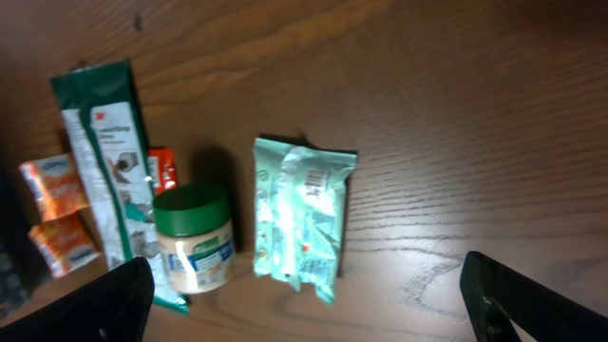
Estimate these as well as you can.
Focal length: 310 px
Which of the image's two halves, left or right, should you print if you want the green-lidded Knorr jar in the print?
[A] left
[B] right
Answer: A
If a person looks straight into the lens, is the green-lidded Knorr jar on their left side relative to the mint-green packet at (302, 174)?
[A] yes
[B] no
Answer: B
